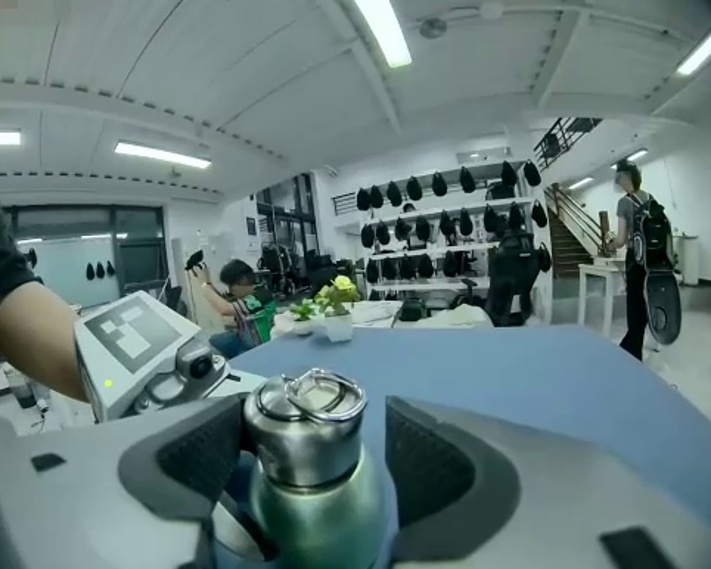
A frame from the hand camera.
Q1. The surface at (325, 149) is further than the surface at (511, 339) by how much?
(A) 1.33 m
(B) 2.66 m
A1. B

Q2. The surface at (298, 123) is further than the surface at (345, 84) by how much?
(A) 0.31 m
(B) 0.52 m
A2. B

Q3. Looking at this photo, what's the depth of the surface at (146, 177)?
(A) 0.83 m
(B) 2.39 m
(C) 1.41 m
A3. B

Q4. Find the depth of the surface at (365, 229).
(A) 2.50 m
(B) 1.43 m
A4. A

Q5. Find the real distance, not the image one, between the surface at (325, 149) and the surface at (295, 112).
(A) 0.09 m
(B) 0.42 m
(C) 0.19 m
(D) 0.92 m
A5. D

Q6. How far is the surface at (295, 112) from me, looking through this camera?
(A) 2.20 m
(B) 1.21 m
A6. A

